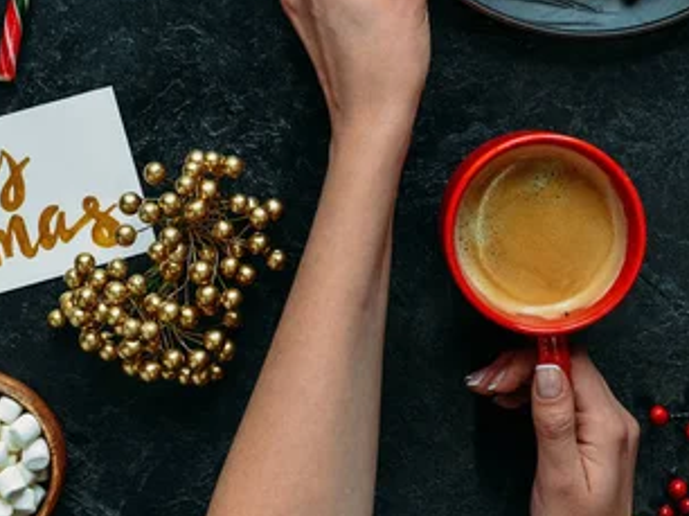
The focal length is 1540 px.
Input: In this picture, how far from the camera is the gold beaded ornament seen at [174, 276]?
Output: 69.8 cm
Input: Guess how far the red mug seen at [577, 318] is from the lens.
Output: 67.4 cm
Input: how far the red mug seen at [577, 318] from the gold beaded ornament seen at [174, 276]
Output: 18.1 cm
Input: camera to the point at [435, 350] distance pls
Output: 72.8 cm
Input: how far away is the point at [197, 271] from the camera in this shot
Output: 68.6 cm
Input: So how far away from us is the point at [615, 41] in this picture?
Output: 72.7 cm
